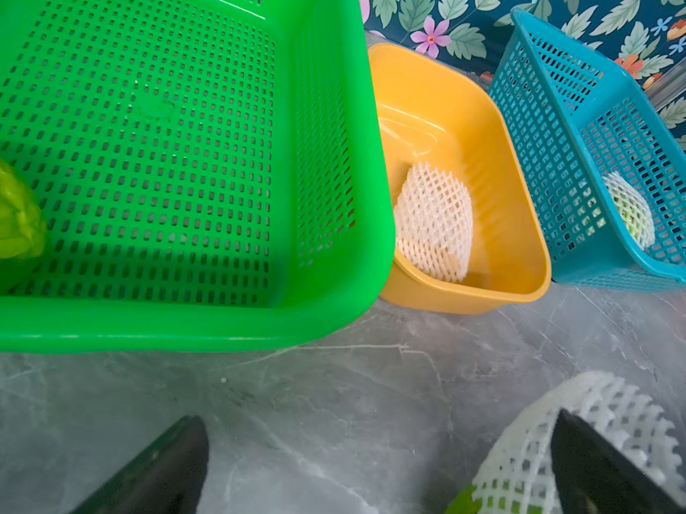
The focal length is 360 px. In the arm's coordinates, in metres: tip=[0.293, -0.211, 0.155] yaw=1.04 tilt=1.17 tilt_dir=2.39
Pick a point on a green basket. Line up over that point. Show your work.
Green basket: at (109, 329)
Spot straight below the gripper: (266, 479)
Error right in the image ≈ -0.077 m
Error up in the image ≈ 0.029 m
Image right, in the arm's axes = (cos(yaw), sin(yaw)) = (cos(1.04), sin(1.04)) = (0.506, 0.862)
Image up, in the arm's axes = (-sin(yaw), cos(yaw)) = (-0.862, 0.506)
Move = error right × image right + error up × image up = -0.077 × (0.506, 0.862) + 0.029 × (-0.862, 0.506) = (-0.064, -0.052) m
Target = tip + move = (0.293, -0.211) + (-0.064, -0.052) = (0.229, -0.263) m
Length of the move = √((-0.064)² + (-0.052)²) = 0.082 m
Lined up before moving (within 0.02 m)? 0.082 ≥ 0.02, so no
